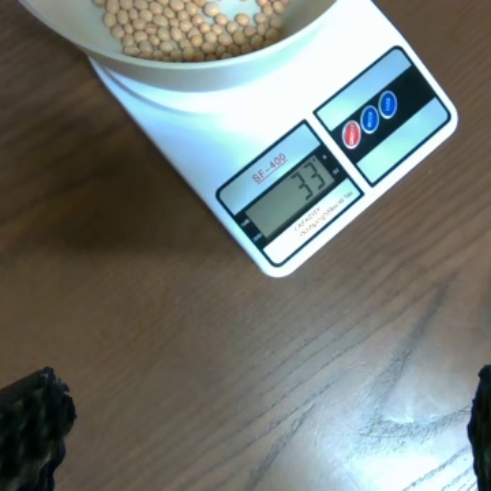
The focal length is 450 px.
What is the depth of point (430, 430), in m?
0.26
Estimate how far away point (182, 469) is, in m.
0.25
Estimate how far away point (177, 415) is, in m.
0.25
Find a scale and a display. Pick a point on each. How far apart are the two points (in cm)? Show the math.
Scale: at (291, 147), depth: about 25.2 cm
Display: at (300, 188), depth: about 25.2 cm
Difference across the image: about 2.4 cm
Depth difference = 25.2 - 25.2 = 0.0 cm
Straight-line distance = sqrt(difference across the image^2 + depth difference^2) = sqrt(2.4^2 + 0.0^2) = 2.4 cm
